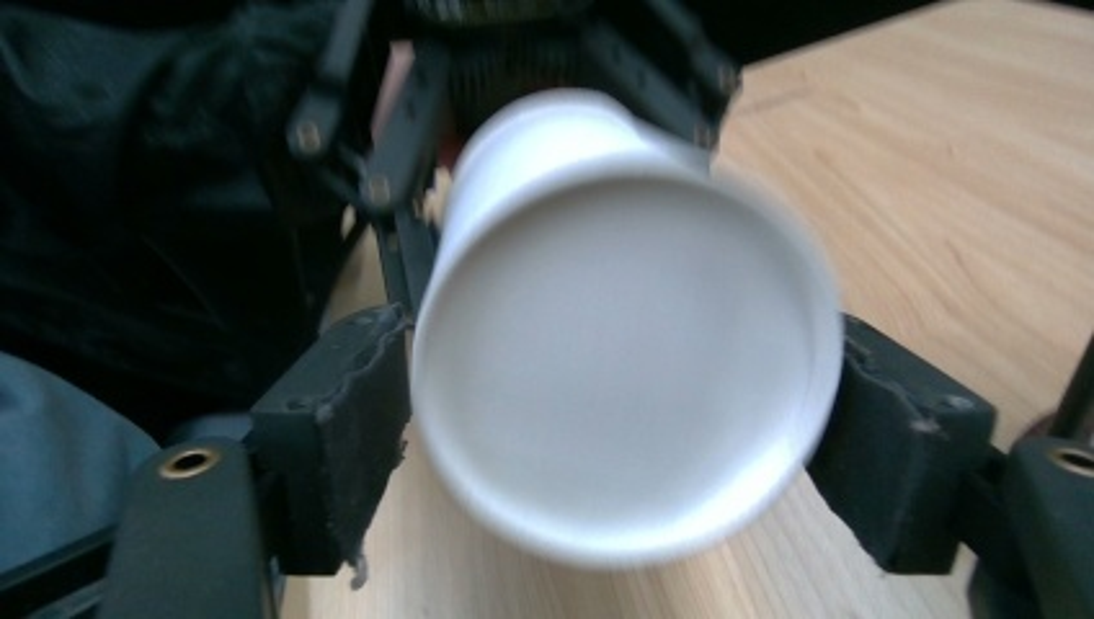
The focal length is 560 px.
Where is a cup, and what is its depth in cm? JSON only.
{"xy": [628, 339], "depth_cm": 8.6}
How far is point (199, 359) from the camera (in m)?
0.332
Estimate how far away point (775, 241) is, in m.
0.080
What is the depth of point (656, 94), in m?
0.152
